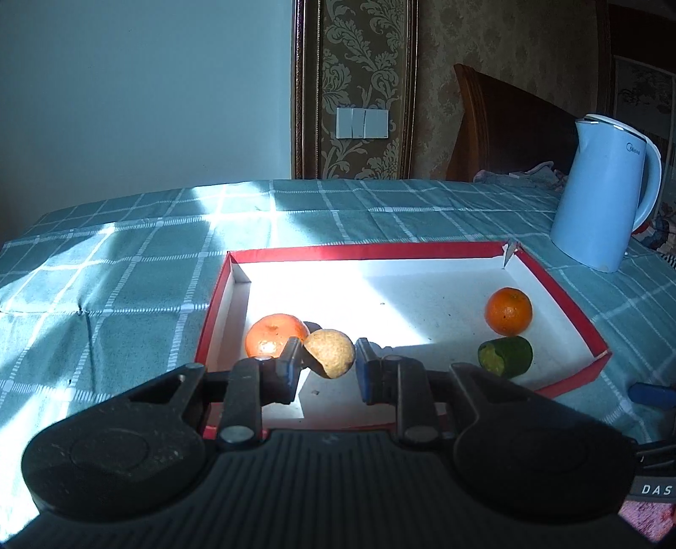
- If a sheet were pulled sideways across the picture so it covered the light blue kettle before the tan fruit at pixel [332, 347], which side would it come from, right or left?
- right
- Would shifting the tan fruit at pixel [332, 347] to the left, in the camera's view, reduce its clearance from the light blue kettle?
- no
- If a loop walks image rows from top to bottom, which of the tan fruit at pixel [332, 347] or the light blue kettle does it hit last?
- the tan fruit
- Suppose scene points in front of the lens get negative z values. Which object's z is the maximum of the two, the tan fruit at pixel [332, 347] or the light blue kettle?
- the tan fruit
